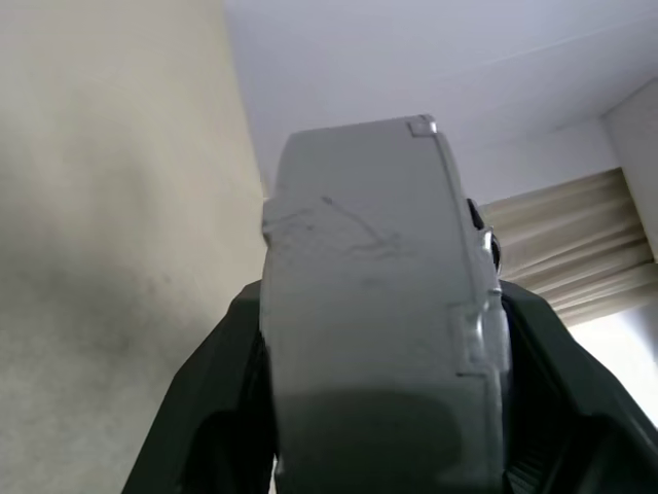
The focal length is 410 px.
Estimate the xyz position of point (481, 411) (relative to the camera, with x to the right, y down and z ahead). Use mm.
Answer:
(22, 23, 58)

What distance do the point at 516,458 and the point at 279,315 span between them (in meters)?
0.044

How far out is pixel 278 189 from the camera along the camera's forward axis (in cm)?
7.5

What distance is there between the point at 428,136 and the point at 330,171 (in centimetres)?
2.2

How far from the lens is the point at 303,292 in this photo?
6.3 centimetres

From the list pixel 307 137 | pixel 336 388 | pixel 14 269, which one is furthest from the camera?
pixel 14 269

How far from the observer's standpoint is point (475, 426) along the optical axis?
0.189 ft

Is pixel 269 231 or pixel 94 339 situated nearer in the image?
pixel 269 231

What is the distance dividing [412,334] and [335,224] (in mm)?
22

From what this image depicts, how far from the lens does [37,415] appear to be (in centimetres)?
13.7

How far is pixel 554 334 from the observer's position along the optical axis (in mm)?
68

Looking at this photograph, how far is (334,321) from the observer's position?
6.1 centimetres

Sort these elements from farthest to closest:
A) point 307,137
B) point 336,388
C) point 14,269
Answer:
point 14,269
point 307,137
point 336,388

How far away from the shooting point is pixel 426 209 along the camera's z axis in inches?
2.68

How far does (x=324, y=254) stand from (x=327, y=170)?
19mm

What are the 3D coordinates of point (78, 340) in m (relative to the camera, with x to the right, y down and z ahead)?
(-0.098, 0.035, 0.156)

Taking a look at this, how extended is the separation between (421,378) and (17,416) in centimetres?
14.1

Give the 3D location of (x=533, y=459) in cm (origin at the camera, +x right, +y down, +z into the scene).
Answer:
(3.1, 3.2, 6.2)

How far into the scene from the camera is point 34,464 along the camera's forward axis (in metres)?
0.131

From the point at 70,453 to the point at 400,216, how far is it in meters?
0.152

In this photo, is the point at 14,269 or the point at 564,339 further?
the point at 14,269

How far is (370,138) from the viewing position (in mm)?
82

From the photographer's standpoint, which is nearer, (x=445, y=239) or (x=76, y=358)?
(x=445, y=239)
